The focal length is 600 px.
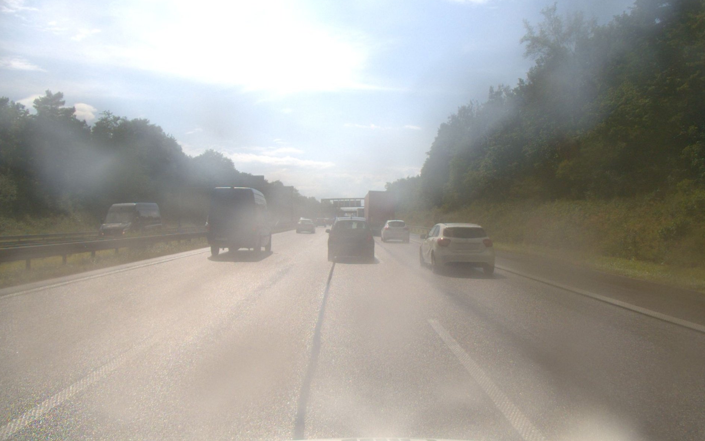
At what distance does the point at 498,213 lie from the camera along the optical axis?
5058cm

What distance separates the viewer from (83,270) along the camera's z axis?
16.5 m

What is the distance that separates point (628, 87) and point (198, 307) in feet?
93.4

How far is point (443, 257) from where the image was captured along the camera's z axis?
16.5 m

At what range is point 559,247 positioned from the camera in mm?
31548

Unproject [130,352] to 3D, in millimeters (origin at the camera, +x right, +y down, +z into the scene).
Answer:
(-2495, 1408, 6753)

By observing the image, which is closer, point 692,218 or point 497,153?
point 692,218

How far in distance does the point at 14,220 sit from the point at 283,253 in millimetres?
45693

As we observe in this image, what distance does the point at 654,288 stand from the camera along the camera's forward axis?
46.9 ft

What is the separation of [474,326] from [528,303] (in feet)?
8.64

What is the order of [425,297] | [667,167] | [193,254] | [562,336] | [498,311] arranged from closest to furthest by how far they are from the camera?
[562,336]
[498,311]
[425,297]
[193,254]
[667,167]

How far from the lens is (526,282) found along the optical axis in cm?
1501

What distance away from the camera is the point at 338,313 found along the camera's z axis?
9817 millimetres

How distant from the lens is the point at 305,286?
13.4 m

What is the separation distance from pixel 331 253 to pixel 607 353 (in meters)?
15.0

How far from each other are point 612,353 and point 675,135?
89.2ft

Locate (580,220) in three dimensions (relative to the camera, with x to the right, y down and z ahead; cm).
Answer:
(1183, -2, 3092)

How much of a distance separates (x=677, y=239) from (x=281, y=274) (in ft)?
48.7

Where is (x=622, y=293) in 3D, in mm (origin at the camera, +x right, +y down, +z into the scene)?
(5785, 1496, 12775)

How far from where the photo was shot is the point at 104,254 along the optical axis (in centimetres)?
1996

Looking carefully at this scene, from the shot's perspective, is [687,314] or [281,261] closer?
[687,314]

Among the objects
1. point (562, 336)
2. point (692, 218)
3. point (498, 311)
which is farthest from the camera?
point (692, 218)

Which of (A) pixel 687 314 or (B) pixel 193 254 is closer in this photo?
(A) pixel 687 314
